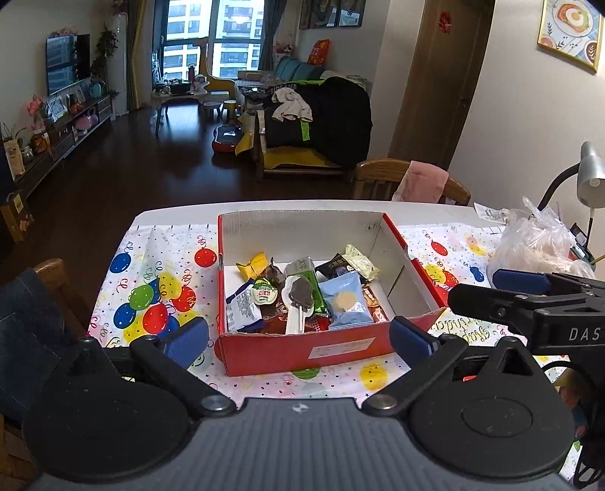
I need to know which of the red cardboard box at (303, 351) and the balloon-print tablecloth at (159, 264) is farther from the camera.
the balloon-print tablecloth
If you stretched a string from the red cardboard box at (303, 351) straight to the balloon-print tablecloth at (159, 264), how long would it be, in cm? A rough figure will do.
roughly 29cm
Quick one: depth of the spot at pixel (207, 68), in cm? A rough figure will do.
roughly 364cm
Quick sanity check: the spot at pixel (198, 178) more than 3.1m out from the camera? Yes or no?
no
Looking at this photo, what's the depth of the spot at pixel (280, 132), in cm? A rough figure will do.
roughly 183cm
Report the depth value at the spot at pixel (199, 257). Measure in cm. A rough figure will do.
roughly 49cm
